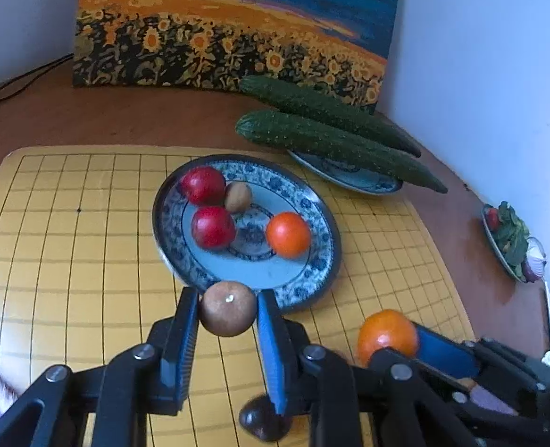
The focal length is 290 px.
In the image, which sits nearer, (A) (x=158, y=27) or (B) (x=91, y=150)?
(B) (x=91, y=150)

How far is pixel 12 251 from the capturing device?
0.452 ft

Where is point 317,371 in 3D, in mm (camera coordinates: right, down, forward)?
(14, 42, 74)

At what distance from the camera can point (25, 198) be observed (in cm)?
16.4

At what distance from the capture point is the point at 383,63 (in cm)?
43.7

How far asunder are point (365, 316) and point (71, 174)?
27.0 centimetres

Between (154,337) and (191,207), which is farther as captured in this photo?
(191,207)

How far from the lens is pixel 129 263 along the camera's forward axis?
0.173 meters

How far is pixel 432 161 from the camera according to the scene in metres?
0.507

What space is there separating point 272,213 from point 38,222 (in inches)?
7.45

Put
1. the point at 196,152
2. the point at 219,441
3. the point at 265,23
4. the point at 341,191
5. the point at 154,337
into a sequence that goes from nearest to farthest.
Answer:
1. the point at 154,337
2. the point at 219,441
3. the point at 196,152
4. the point at 341,191
5. the point at 265,23

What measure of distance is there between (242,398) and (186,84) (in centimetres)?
36.1

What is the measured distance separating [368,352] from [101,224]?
0.191 metres

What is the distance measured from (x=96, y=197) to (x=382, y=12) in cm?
51.6

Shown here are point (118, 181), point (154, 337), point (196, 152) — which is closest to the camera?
point (154, 337)

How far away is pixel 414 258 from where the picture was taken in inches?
11.37

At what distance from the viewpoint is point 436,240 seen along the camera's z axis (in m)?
0.332

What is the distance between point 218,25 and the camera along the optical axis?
31.0 centimetres

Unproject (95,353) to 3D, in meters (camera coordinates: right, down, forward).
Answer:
(-0.100, 0.076, 0.130)

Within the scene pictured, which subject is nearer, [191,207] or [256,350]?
[256,350]

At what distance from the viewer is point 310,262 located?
22.4 centimetres

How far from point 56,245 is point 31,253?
20mm

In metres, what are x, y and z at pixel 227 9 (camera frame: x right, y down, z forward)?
(-0.049, -0.283, 0.301)
